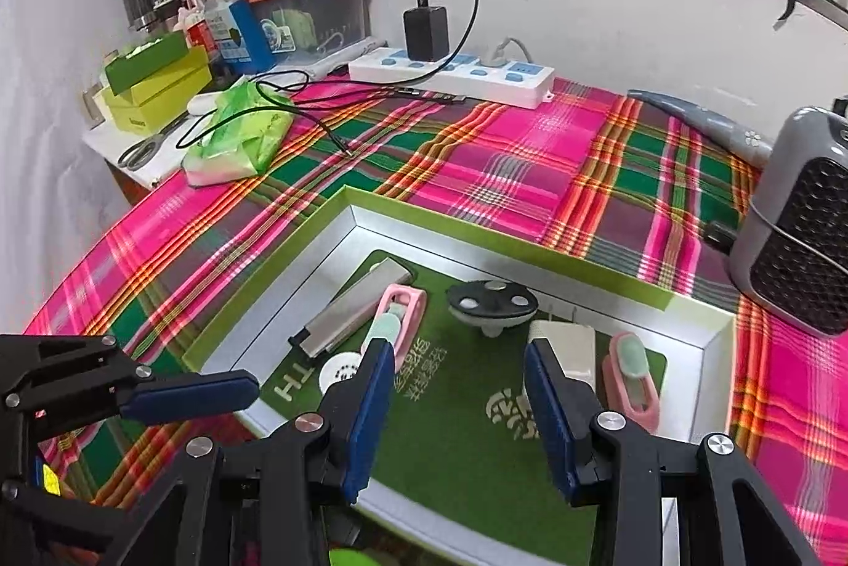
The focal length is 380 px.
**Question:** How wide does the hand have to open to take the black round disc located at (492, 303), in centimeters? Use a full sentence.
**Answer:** The width of the black round disc located at (492, 303) is 3.0 centimeters.

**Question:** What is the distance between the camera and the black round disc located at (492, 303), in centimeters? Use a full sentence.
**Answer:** Along the camera's viewing axis, the black round disc located at (492, 303) is 18.3 centimeters out.

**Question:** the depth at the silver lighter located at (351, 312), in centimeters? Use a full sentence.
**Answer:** Seen from the camera, the silver lighter located at (351, 312) lies at a depth of 19.5 centimeters.

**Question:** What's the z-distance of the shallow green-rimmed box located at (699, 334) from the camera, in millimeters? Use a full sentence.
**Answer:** The shallow green-rimmed box located at (699, 334) sits 169 millimeters from the camera.

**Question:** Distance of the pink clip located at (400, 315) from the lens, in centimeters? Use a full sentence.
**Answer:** The pink clip located at (400, 315) has a depth from the camera of 18.4 centimeters.

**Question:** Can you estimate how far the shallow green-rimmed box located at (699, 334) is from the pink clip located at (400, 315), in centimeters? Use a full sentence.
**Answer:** The direct distance between the pink clip located at (400, 315) and the shallow green-rimmed box located at (699, 334) works out to 15.8 centimeters.

